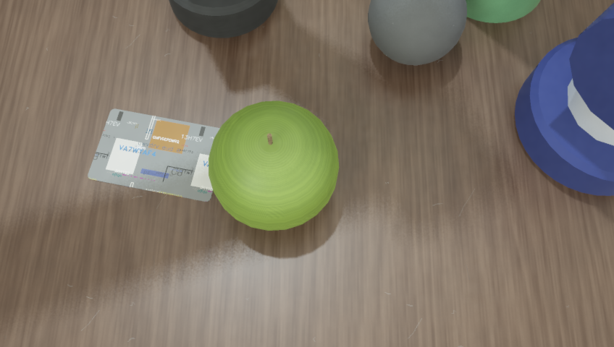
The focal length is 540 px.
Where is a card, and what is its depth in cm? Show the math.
Position in the image: (155, 155)
Edges: (148, 190), (162, 118)
Span in the image = sqrt((162 - 148)^2 + (190 - 118)^2) = 73 px
True span: about 5.3 cm
Depth = focal length * true span / span in the image = 540 * 5.3 / 73 = 39.2 cm
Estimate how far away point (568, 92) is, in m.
0.35
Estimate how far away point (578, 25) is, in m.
0.41
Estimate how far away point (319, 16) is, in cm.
41.0
